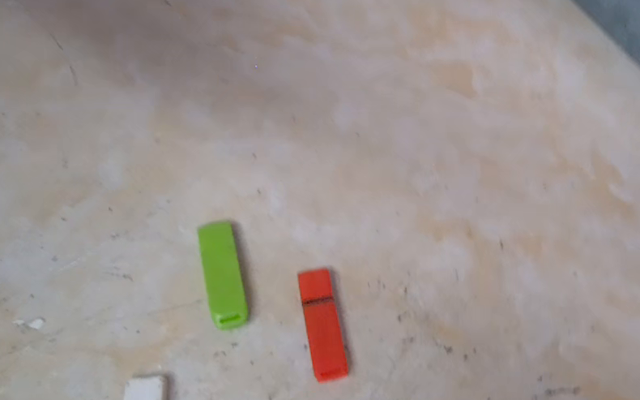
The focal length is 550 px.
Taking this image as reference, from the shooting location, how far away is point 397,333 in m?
0.28

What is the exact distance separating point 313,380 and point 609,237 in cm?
18.8

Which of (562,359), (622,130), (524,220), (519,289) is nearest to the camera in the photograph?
(562,359)

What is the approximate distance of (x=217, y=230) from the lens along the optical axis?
12.32 inches

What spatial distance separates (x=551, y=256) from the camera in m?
0.30

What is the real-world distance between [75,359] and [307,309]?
4.65 inches

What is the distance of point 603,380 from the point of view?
0.26 meters

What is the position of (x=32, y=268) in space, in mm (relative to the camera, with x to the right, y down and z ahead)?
(-151, 38, 315)

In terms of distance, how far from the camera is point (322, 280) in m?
0.29

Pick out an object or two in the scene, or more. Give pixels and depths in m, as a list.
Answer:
- orange-red capped drive (320, 324): 0.277 m
- green stick drive (224, 274): 0.296 m

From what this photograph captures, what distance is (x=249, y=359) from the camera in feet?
0.91

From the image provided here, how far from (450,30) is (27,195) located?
0.927ft

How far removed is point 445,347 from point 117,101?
247mm

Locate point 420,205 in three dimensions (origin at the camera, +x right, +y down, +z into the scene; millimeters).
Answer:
(61, 4, 321)

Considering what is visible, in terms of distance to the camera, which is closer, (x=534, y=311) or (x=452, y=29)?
(x=534, y=311)

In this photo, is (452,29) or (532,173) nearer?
(532,173)

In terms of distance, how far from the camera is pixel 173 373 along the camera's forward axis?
0.911ft

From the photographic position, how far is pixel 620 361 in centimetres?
26.1
